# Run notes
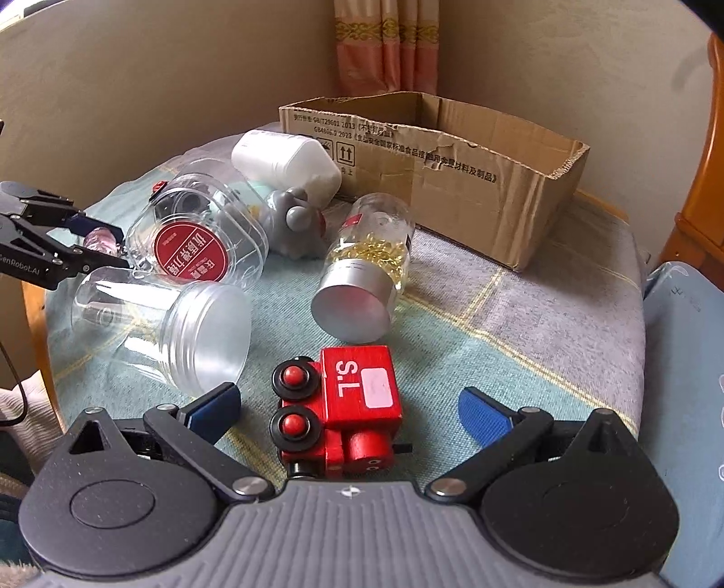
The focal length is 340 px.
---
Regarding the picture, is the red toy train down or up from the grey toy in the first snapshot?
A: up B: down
B
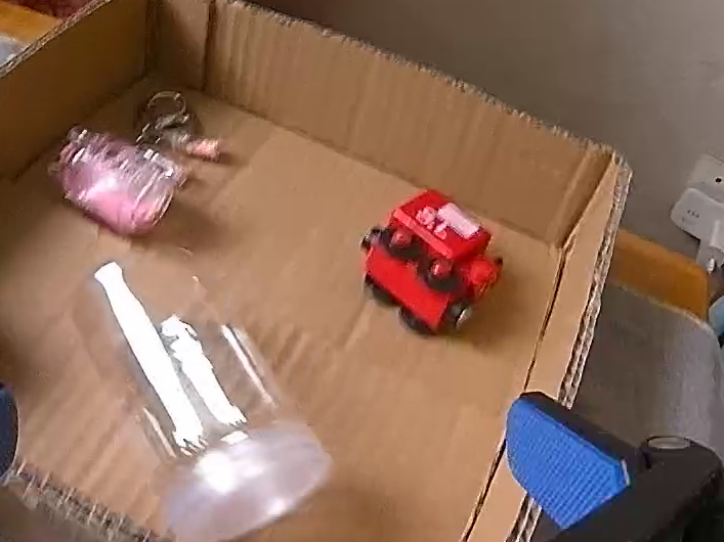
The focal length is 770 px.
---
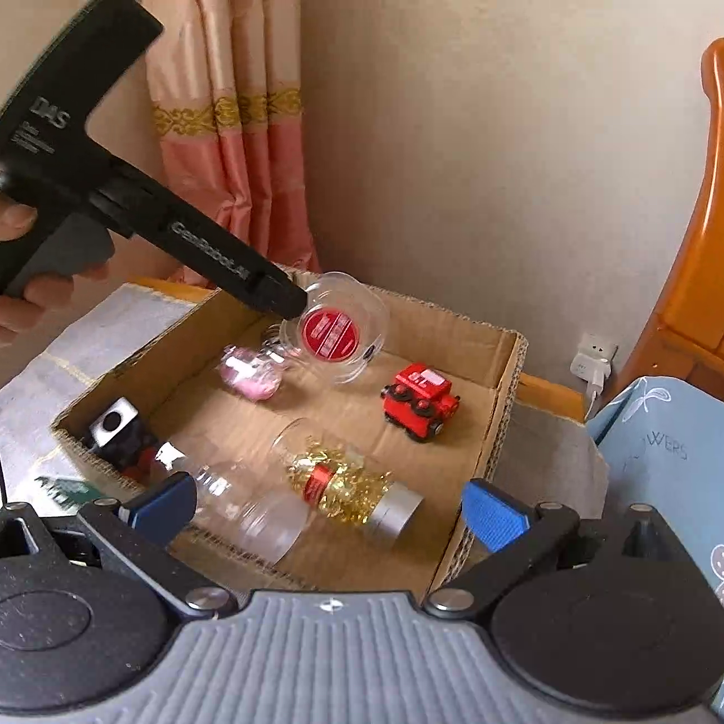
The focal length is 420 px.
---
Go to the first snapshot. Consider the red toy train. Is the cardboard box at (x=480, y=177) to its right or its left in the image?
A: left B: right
B
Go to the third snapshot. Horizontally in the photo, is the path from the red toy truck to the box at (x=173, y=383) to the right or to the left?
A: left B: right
A
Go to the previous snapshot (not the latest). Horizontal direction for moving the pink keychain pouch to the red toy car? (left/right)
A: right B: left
A
